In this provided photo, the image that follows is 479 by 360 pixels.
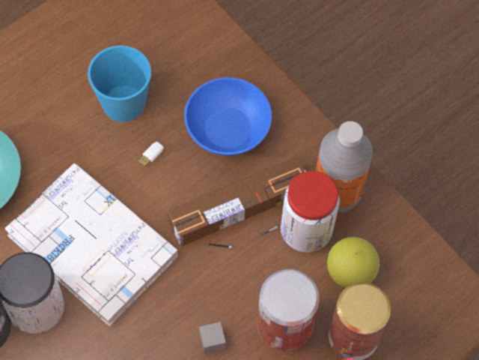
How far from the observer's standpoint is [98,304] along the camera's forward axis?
150.1cm

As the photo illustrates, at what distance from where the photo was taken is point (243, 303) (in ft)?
5.023

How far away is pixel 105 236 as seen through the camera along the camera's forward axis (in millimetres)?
1542

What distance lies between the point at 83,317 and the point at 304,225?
0.318 meters

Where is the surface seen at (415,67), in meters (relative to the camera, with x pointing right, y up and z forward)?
(0.399, 0.255, 2.593)

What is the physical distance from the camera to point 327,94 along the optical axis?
8.394 feet

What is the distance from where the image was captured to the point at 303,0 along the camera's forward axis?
266.5 centimetres

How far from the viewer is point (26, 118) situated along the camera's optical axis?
1645 mm

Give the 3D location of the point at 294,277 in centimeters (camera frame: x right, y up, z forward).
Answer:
(6.9, -12.1, 143.1)

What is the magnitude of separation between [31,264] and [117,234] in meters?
0.151

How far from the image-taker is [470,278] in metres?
1.553

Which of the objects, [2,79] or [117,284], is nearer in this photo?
[117,284]

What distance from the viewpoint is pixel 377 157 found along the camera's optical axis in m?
2.493

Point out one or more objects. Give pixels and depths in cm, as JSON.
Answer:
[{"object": "jar", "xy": [310, 211], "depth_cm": 145.9}, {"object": "book", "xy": [93, 243], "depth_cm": 153.7}]

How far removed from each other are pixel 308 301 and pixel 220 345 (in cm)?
14.3

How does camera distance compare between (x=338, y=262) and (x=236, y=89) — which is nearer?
(x=338, y=262)

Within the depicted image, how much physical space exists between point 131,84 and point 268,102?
0.669ft

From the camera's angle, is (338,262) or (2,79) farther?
(2,79)
